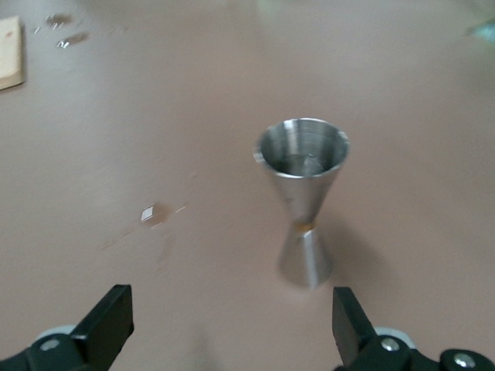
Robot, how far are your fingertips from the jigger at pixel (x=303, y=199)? It's 7.6 centimeters.
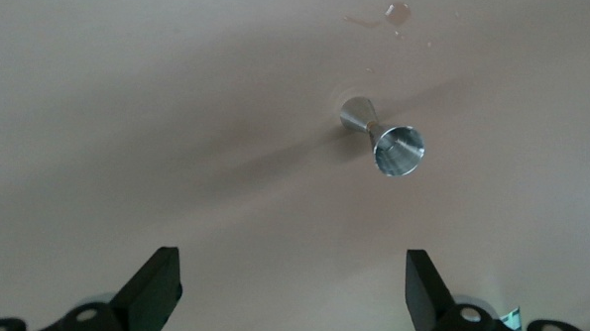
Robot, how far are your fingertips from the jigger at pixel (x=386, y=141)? It's 21.1 centimeters.
